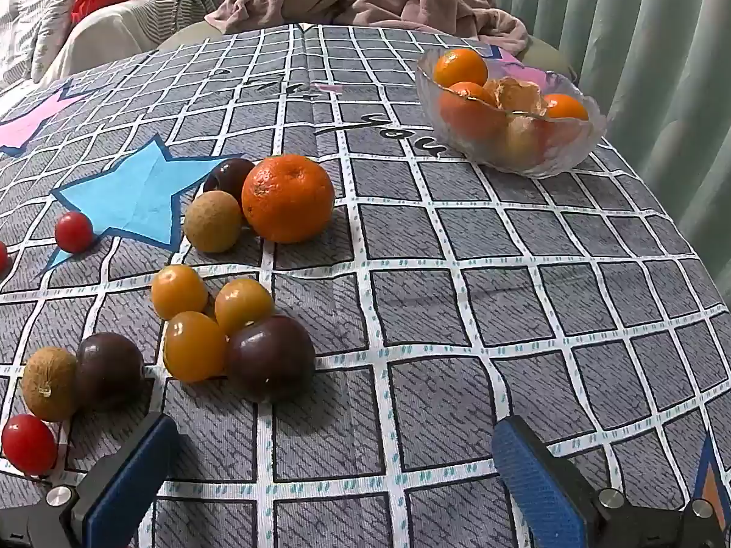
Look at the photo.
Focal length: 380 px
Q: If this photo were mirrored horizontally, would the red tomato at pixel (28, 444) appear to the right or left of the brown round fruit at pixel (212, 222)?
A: Right
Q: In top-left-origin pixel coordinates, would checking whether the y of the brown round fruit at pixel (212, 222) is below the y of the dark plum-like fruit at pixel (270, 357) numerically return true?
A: Yes
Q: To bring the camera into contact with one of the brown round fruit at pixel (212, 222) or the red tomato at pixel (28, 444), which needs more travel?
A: The brown round fruit
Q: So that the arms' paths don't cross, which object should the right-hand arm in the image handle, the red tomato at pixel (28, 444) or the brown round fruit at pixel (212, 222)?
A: The brown round fruit
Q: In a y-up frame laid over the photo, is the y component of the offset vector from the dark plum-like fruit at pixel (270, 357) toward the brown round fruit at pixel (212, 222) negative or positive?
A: Positive
